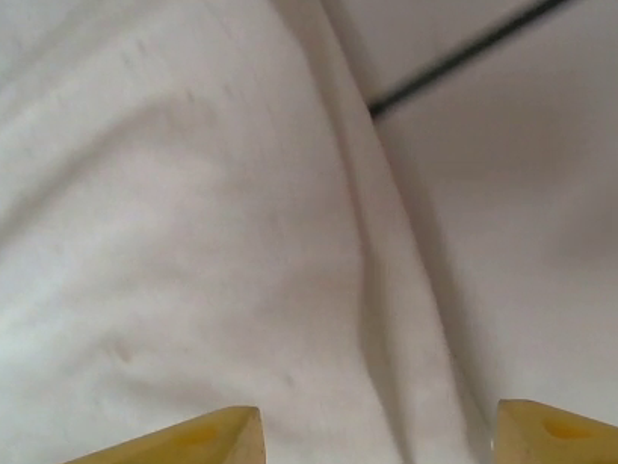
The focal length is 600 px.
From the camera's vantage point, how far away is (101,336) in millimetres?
168

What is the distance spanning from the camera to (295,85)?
0.439 ft

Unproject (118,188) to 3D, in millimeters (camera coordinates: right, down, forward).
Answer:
(-49, -11, 159)

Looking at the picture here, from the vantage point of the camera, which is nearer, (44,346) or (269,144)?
(269,144)

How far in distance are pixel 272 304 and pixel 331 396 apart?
2.6cm

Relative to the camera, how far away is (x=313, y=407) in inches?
5.63

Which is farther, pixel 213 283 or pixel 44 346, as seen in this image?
pixel 44 346

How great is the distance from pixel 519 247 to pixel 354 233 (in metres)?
0.036

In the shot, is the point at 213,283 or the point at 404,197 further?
the point at 213,283

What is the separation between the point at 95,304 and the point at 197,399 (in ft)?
0.127

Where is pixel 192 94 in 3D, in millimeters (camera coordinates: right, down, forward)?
(-28, -33, 145)

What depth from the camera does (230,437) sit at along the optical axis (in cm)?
8.0

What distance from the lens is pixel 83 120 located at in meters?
0.161

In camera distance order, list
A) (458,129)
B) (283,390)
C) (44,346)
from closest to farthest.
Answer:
(458,129)
(283,390)
(44,346)

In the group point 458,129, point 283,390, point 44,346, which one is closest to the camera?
point 458,129

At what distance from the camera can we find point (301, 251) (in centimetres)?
13.9

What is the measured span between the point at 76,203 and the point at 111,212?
0.012 metres

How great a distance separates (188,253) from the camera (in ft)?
0.500

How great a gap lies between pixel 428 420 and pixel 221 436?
0.215ft

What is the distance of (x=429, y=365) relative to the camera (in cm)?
12.9

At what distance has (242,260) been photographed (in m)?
0.146

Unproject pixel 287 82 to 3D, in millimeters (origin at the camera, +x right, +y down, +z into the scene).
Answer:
(-5, -34, 134)

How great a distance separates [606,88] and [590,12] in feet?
0.048
